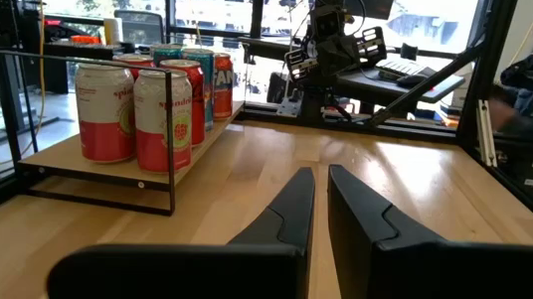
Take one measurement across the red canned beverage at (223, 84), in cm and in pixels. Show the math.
Actual size ≈ 11.9 cm
Edges: (223, 54), (223, 118)
Size in pixels = 118 − 54 = 64 px
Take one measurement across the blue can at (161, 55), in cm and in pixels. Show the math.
Actual size ≈ 3.9 cm
Edges: (151, 55), (180, 55)
Size in pixels = 180 − 151 = 29 px
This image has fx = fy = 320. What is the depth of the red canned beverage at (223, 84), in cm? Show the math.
Depth = focal length × actual size / size in pixels = 320 × 11.9 / 64 = 59.5 cm
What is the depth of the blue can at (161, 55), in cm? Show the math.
Depth = focal length × actual size / size in pixels = 320 × 3.9 / 29 = 43.0 cm
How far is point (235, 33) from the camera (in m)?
3.318
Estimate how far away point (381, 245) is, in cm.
5.8
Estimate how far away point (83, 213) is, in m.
0.381
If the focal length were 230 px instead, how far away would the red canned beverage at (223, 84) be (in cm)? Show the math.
Depth = focal length × actual size / size in pixels = 230 × 11.9 / 64 = 42.8 cm
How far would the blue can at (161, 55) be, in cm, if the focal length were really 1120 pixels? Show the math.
Depth = focal length × actual size / size in pixels = 1120 × 3.9 / 29 = 150.6 cm
